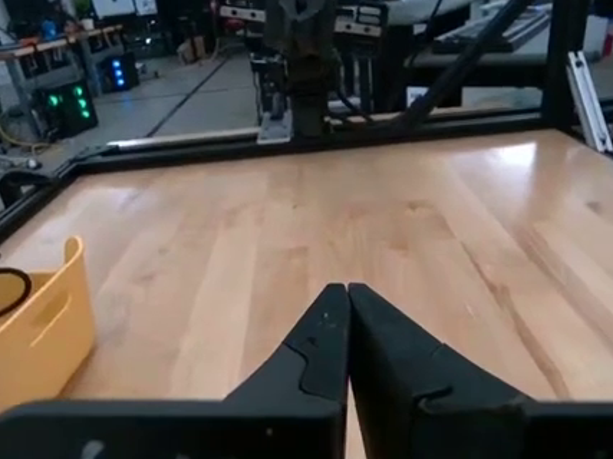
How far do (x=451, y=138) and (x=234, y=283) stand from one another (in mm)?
435

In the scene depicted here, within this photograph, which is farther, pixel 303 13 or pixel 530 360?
pixel 303 13

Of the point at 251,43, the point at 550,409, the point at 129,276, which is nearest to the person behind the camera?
the point at 550,409

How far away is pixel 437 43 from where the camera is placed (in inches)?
36.63

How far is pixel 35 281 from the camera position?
1.160ft

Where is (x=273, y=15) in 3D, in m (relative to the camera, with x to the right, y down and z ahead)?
(-0.035, -0.222, 0.479)

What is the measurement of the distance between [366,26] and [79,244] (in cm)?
36.5

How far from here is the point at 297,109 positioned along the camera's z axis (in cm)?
68.9

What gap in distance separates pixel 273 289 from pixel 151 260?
0.469 ft

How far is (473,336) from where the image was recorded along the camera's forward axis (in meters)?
0.312

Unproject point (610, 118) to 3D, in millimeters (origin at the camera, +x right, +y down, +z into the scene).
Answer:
(444, -162, 680)

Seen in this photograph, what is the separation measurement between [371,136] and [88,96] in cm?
463.1

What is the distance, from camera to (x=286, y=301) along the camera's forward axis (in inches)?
14.54

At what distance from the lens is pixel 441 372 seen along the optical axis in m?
0.065

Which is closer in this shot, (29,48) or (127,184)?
(127,184)

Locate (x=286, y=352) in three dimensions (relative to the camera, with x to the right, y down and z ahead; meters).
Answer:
(-0.003, 0.019, 0.072)

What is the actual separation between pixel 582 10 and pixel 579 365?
549mm

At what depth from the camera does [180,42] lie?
5271 mm

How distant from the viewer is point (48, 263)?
1.542 feet

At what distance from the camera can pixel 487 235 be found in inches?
16.86

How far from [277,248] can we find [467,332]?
0.198 metres

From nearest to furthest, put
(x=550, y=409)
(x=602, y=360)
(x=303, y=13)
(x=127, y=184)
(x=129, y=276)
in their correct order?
(x=550, y=409) < (x=602, y=360) < (x=129, y=276) < (x=303, y=13) < (x=127, y=184)

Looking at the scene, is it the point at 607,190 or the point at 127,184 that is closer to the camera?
the point at 607,190
